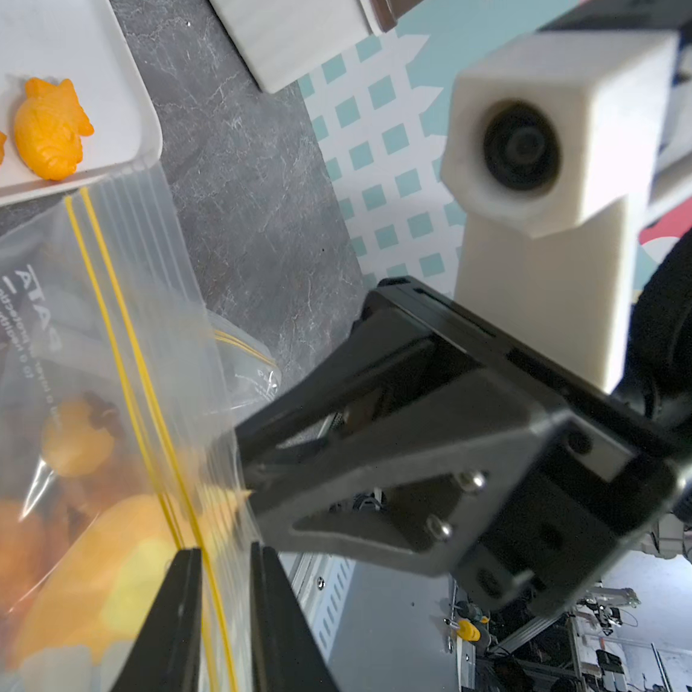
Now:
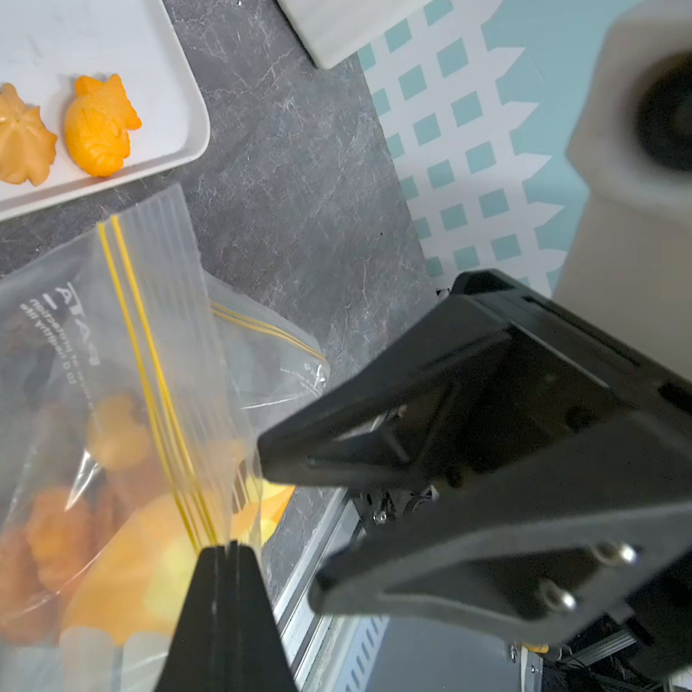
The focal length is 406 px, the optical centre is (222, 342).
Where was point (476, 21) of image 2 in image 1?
[401, 61]
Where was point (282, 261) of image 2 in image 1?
[233, 272]
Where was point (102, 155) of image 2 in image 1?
[55, 158]
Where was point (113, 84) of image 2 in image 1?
[65, 88]
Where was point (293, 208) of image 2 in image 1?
[242, 221]
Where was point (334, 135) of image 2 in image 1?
[278, 155]
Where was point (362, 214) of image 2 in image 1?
[305, 231]
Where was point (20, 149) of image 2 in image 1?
out of view
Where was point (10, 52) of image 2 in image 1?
out of view
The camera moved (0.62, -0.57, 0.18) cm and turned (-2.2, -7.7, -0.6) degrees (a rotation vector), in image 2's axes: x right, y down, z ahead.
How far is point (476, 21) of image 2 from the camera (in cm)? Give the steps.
Same point in image 1: (401, 61)
Lens distortion: small, but non-square pixels can throw off triangulation
Depth ~ 47.4 cm
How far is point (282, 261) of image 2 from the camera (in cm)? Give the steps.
Same point in image 1: (233, 272)
Lens distortion: small
Without the rotation = (233, 272) rotated by (2.2, 7.7, 0.6) degrees = (289, 255)
Shift in x = 289 - 282 = 7 px, too small to triangulate
Depth ~ 33.7 cm
